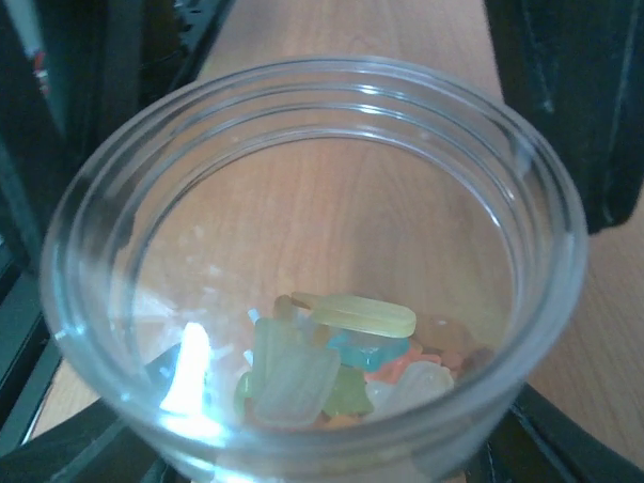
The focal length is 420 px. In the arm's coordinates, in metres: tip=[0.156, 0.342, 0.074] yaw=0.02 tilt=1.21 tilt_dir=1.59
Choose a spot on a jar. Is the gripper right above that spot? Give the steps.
Jar: at (368, 177)
Spot straight below the gripper: (331, 455)
Offset right in the picture: about 0.019 m
Offset up in the picture: about 0.142 m
Picture right, in the arm's axes = (cos(yaw), sin(yaw)) = (cos(0.02), sin(0.02)) = (1.000, 0.020)
Picture up, in the arm's axes = (-sin(yaw), cos(yaw)) = (-0.020, 1.000)
Move = offset right * picture right + offset up * picture up = 0.019 * (1.000, 0.020) + 0.142 * (-0.020, 1.000) = (0.016, 0.142) m
Goal = tip + move = (0.156, 0.342) + (0.016, 0.142) = (0.172, 0.484) m
Distance to move = sqrt(0.016^2 + 0.142^2) = 0.143 m
Lined up (within 0.02 m)? 0.143 >= 0.02, so no
